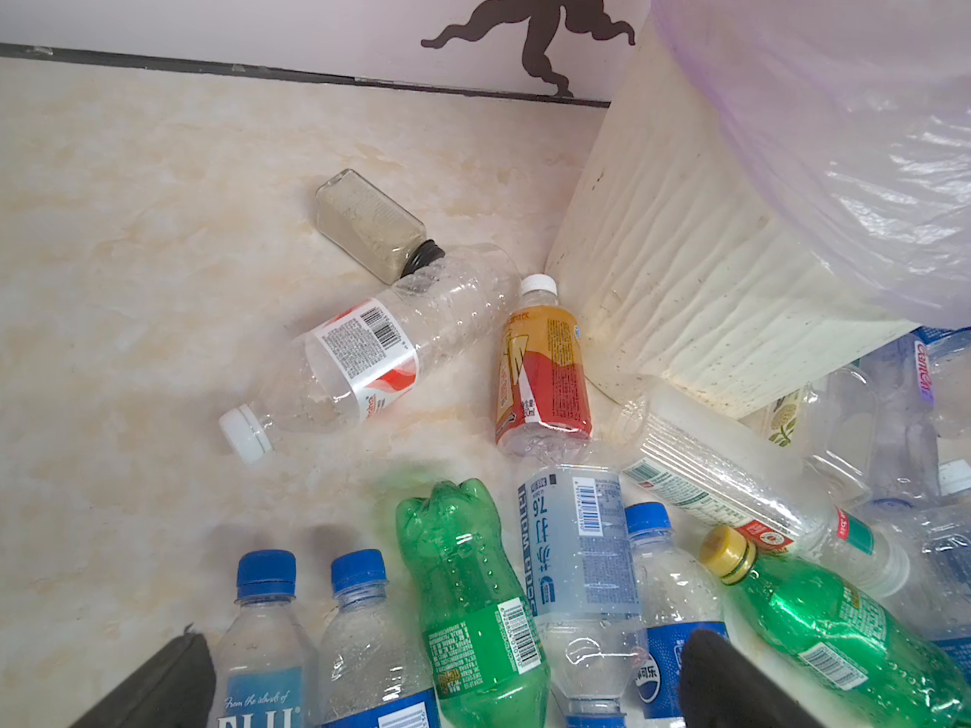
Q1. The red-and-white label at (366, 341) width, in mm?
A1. 47 millimetres

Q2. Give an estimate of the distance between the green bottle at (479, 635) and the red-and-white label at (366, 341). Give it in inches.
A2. 6.6 inches

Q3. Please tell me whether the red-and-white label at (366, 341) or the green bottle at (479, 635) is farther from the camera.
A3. the red-and-white label

